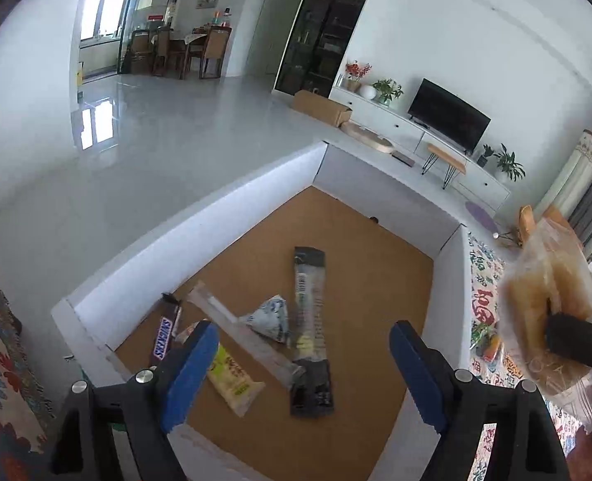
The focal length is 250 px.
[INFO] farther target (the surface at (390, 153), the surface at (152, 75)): surface at (152, 75)
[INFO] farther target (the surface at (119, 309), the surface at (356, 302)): surface at (356, 302)
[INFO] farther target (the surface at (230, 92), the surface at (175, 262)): surface at (230, 92)
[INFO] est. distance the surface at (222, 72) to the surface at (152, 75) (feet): 3.8
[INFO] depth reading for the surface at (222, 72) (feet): 10.5
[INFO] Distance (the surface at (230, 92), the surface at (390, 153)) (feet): 6.8
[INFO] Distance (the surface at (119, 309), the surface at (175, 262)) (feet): 0.3
